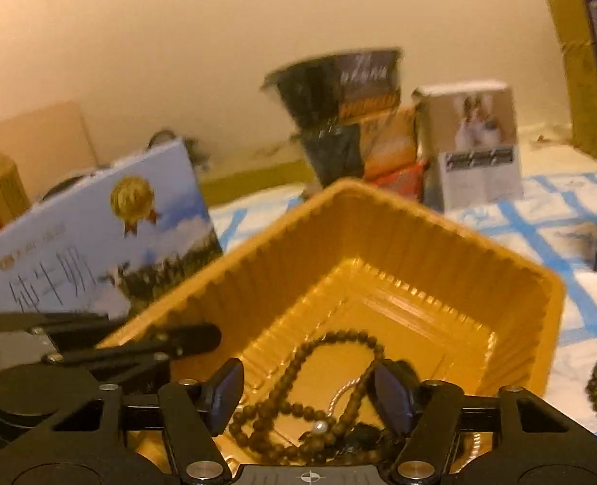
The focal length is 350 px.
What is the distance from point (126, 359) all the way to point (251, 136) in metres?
1.067

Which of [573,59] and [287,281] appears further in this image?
[573,59]

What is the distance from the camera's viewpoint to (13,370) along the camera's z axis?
114 mm

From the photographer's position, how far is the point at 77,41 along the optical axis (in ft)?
3.447

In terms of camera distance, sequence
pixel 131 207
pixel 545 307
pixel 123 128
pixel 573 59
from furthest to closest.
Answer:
pixel 123 128 > pixel 573 59 > pixel 131 207 > pixel 545 307

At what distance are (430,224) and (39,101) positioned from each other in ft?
5.350

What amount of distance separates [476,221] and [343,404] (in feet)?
1.157

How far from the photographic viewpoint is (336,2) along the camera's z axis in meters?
0.910

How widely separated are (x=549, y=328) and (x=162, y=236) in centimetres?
35.4

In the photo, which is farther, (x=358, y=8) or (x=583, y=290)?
(x=358, y=8)

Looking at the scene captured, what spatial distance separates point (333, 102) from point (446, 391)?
15.67 inches

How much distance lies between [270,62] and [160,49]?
40.0cm

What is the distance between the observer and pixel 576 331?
22.6 cm

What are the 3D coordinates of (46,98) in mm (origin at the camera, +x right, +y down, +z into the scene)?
(-1056, -638, 1160)

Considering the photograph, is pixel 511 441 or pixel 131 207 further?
pixel 131 207

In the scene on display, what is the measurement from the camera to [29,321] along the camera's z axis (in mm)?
165

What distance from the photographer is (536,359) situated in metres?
0.169

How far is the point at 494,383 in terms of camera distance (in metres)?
0.200

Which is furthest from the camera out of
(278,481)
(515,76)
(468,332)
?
(515,76)

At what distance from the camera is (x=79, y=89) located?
3.738ft

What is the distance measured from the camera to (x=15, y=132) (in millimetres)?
898

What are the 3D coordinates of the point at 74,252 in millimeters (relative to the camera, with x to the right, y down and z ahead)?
(-222, 5, 307)

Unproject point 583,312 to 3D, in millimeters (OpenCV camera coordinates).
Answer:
(253, 54, 241)
